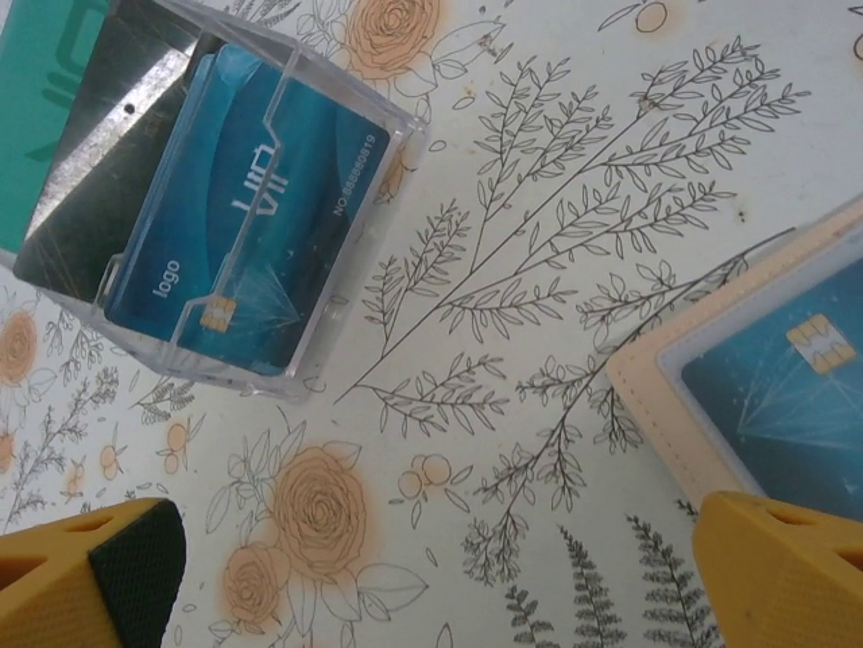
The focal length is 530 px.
Working rightmost-first in the camera view, which should be grasped before the other, the thin credit card located at (777,385) or the blue credit card located at (223,154)? -> The thin credit card.
If this photo were flipped left to right, which half would the teal credit card located at (49,34) appear in, right or left? -> Right.
To shift the view from the blue credit card located at (223,154) toward the teal credit card located at (49,34), should the camera pan left or right? -> Left.
Imagine walking toward the camera from a point far beyond both objects along its line of sight. Which would you reach first, the teal credit card located at (49,34) or the thin credit card located at (777,385)? -> The teal credit card.
Pulled directly away from the camera, would the thin credit card located at (777,385) lead the way ahead of the teal credit card located at (49,34)? -> No.
